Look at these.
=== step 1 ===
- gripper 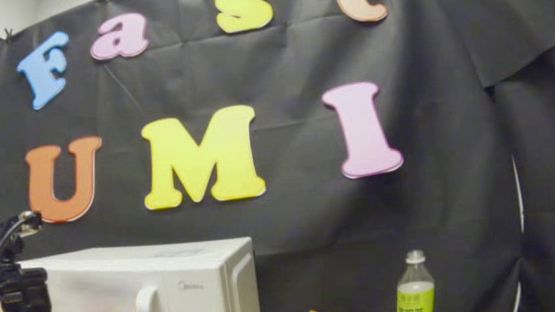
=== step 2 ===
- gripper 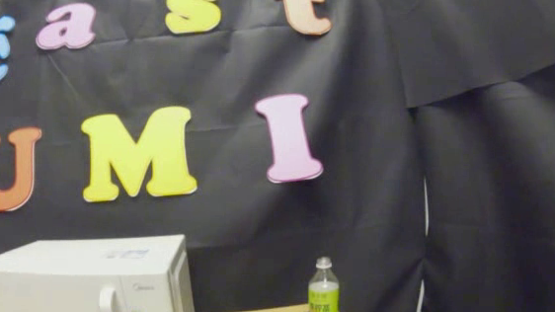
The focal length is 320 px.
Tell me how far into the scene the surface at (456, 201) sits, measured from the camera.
About 809 millimetres.
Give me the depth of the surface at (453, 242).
About 802 millimetres.
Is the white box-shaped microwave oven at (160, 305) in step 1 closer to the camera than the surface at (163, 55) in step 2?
Yes.
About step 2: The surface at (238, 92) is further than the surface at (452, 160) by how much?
About 141 millimetres.
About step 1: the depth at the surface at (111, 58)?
About 981 millimetres.
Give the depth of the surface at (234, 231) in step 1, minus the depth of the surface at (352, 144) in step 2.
-172 millimetres.
